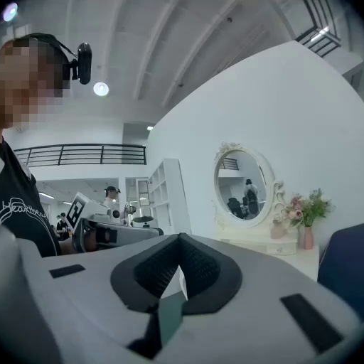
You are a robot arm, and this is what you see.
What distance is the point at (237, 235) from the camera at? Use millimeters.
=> Close to 773 mm.
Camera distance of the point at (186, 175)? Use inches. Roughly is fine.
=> Its depth is about 57 in.
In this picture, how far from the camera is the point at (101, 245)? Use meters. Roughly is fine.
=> Approximately 0.11 m.
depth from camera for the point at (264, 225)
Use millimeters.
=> 597 mm.
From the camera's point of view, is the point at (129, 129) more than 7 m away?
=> no
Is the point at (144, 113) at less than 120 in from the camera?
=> no
